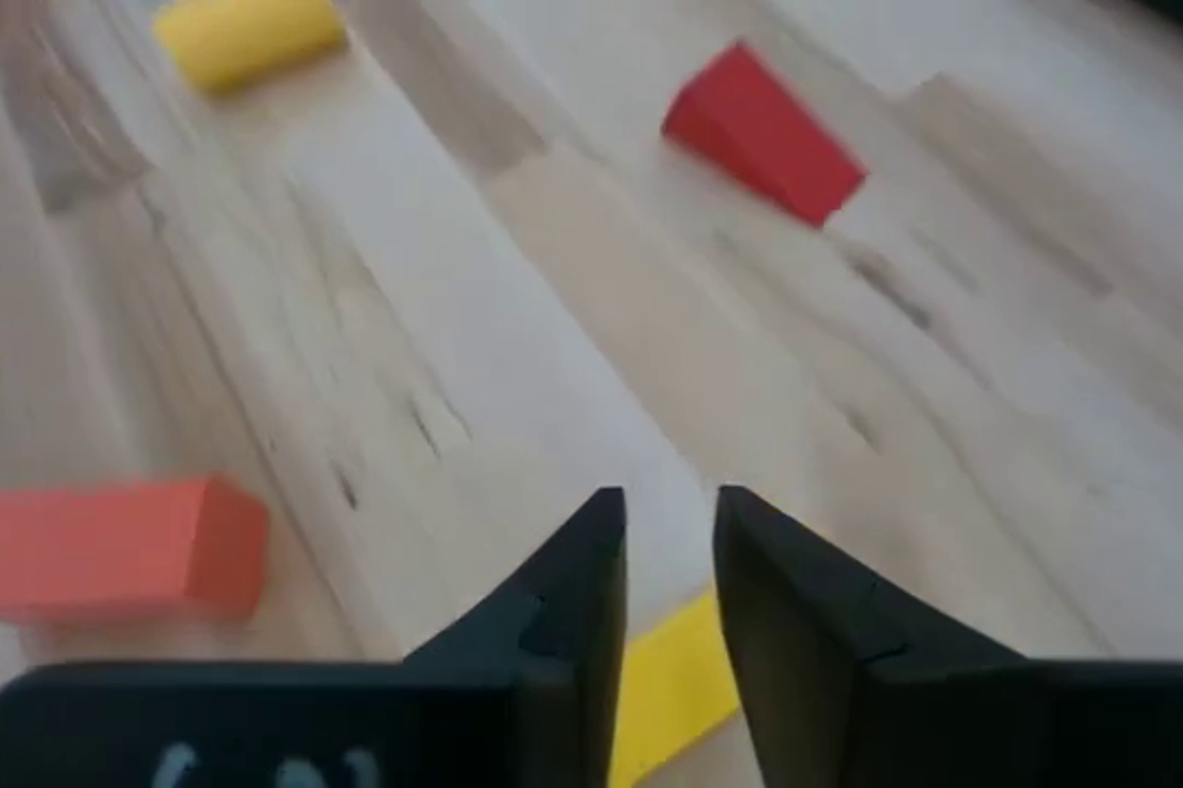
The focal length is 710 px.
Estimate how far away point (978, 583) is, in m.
0.172
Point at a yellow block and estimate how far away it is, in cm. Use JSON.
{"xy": [233, 40], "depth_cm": 25.6}
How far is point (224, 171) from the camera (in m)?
0.255
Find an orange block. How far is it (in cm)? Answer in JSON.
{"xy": [136, 550], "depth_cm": 16.6}
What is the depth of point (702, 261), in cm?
21.8
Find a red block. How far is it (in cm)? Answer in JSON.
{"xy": [739, 121], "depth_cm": 21.9}
